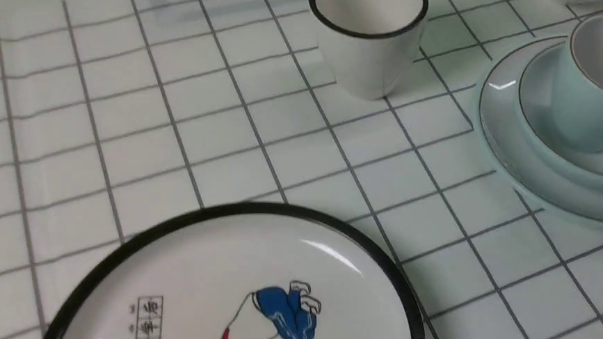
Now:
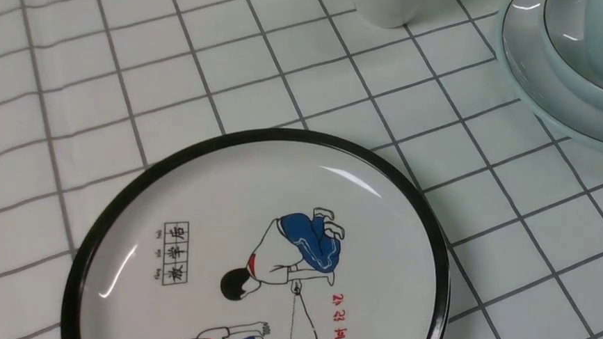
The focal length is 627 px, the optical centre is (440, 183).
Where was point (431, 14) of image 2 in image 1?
[411, 86]
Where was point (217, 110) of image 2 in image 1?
[195, 181]
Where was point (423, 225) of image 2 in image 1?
[400, 297]
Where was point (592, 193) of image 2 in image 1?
[568, 264]
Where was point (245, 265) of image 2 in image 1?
out of view
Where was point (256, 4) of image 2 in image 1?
[238, 76]
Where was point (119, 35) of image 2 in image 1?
[99, 106]
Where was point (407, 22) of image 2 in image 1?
[387, 94]
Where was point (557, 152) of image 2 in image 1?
[533, 223]
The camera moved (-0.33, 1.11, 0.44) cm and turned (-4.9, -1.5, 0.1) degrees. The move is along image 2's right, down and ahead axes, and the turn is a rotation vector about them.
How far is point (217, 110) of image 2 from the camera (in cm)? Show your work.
Match in image 1: (195, 181)
Lens distortion: small
Without the rotation = (195, 181) rotated by (4.9, 1.5, -0.1) degrees = (213, 128)
Parallax in y = 128 - 110 = 18 px
Pixels from centre = 128 - 183 = -55 px
Depth = (focal length * move down - pixels from centre * move ahead) / parallax = (627 * 1.11 - (-55) * 0.44) / 18 = (695.97 - (-24.2)) / 18 = 720.17 / 18 = 40.0 cm
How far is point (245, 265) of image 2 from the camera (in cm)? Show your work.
Match in image 1: out of view, so can't triangulate
Estimated depth ~ 33.8 cm
